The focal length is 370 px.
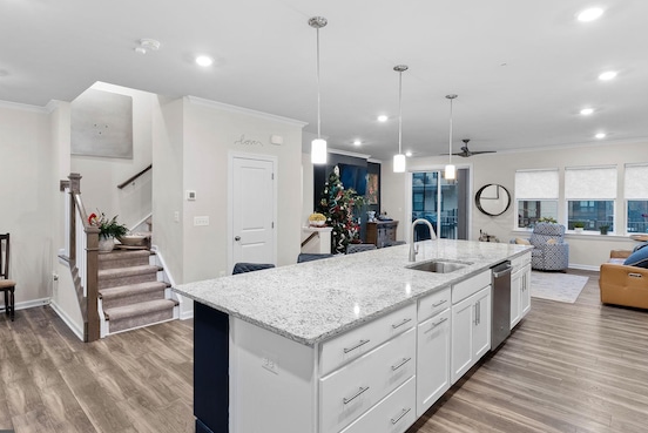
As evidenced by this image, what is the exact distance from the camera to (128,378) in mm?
2897

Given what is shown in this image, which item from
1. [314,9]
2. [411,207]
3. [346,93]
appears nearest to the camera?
[314,9]

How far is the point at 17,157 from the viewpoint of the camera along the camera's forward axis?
450 cm

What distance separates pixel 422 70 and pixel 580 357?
3017 mm

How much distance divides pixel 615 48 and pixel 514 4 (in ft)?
4.43

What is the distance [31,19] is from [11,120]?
112 inches

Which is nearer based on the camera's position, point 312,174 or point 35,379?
point 35,379

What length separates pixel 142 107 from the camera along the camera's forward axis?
221 inches

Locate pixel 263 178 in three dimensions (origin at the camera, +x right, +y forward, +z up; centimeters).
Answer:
(-85, 506, 53)

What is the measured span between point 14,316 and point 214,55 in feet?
13.1

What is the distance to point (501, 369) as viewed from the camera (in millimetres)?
3214

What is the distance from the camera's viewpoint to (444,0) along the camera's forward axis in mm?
2259

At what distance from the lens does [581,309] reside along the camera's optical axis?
4975 millimetres

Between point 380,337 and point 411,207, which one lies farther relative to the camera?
point 411,207

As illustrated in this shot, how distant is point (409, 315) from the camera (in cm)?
213

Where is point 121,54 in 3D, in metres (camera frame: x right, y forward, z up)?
(-1.71, 2.98, 1.37)

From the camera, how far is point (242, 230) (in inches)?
190

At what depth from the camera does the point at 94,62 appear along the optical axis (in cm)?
315

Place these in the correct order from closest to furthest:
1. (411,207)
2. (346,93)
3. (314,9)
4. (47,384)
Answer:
(314,9) → (47,384) → (346,93) → (411,207)

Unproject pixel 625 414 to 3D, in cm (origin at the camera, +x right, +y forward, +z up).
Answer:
(202, 258, -133)

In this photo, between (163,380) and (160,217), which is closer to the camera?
(163,380)

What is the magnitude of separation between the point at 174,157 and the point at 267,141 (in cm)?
131

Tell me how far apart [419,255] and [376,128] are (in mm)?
3097
